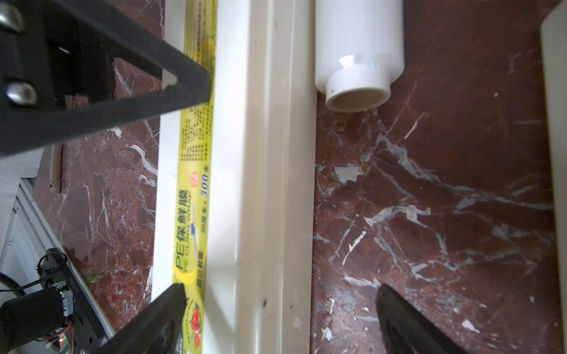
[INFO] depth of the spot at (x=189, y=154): 11.2 cm
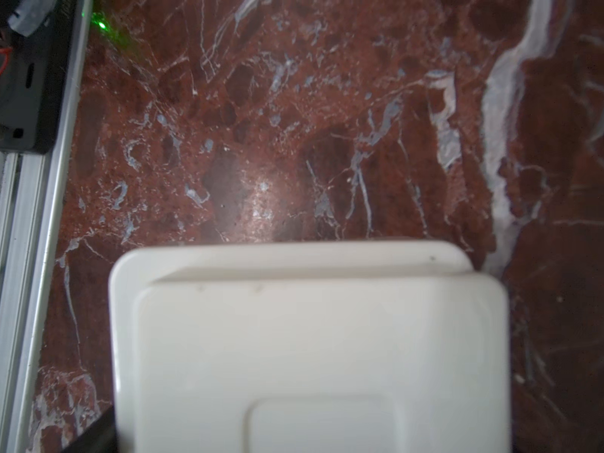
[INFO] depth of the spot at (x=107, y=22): 15.3 cm
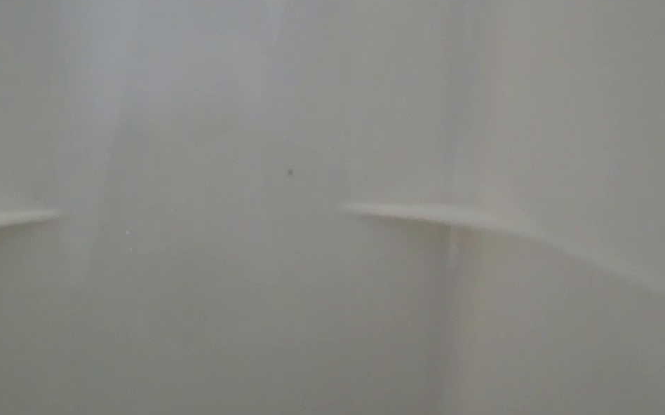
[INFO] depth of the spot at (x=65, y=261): 7.3 cm
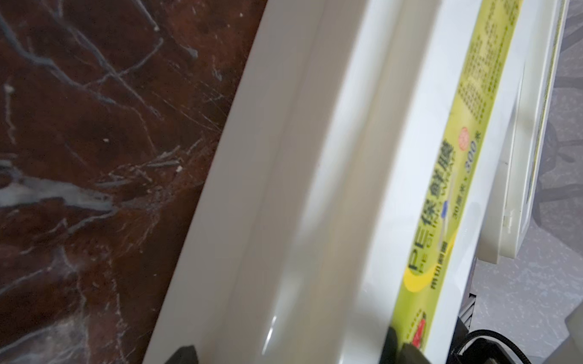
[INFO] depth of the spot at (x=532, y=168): 30.2 cm
